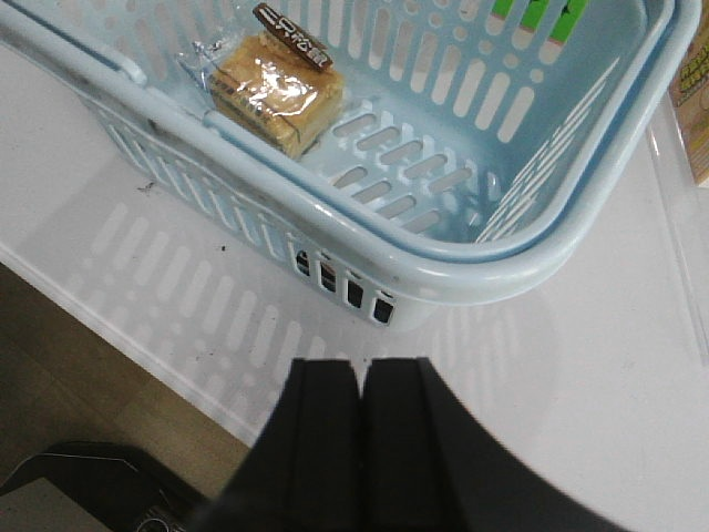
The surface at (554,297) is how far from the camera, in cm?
Close to 38.8 cm.
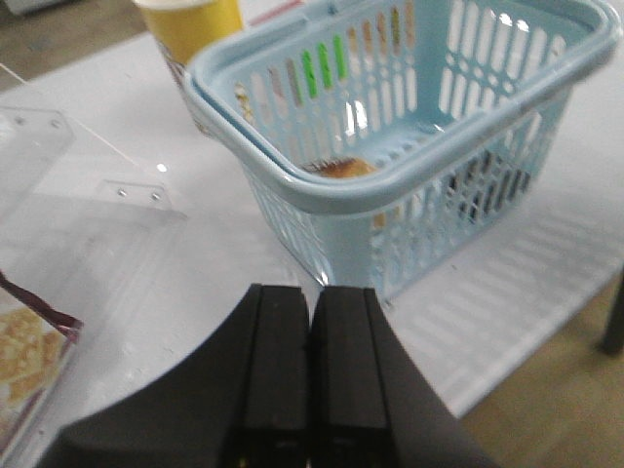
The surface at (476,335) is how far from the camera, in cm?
Close to 41.0 cm.
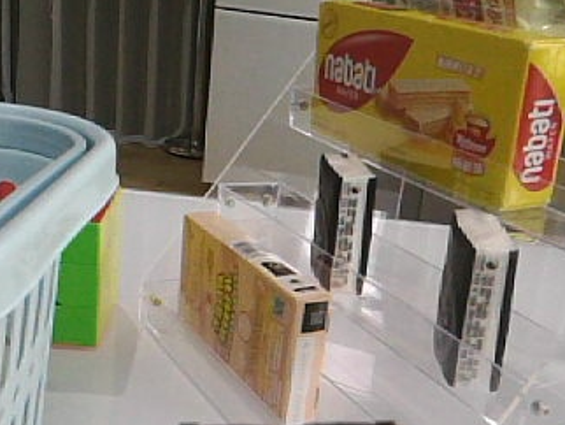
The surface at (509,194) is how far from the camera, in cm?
Close to 46.5 cm.
